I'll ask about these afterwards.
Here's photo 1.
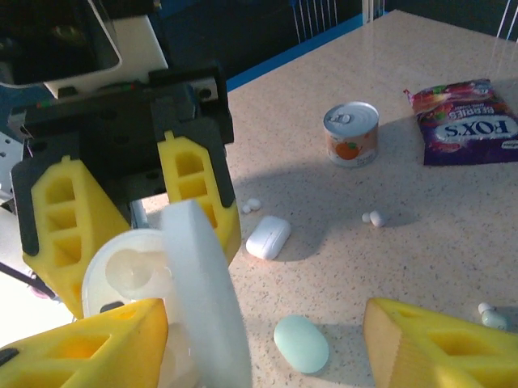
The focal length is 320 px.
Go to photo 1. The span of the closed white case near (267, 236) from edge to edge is 0.04 m.
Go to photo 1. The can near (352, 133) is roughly 0.07 m across.
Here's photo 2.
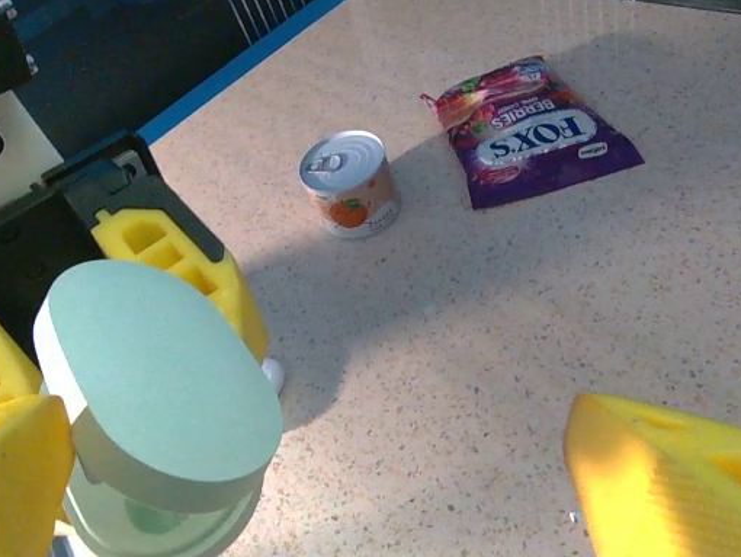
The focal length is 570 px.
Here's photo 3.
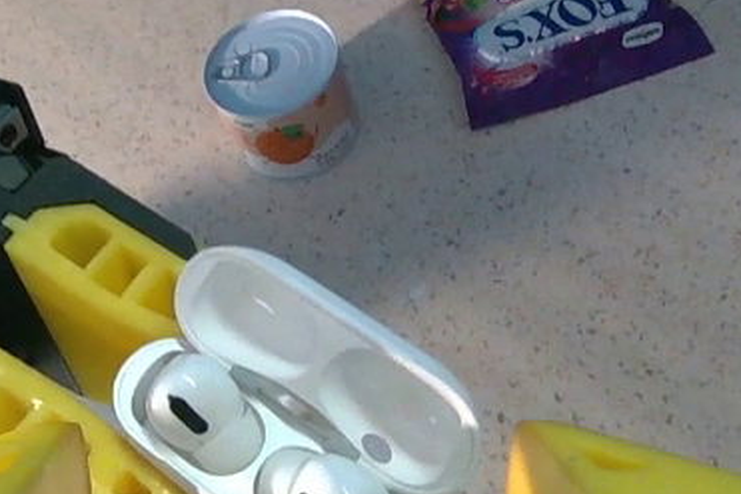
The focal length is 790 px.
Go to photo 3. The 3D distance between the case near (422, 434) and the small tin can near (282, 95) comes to 0.29 m.
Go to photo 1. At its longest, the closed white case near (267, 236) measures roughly 0.06 m.
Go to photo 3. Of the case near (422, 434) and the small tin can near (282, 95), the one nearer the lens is the case.
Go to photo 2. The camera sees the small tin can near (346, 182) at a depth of 0.46 m.
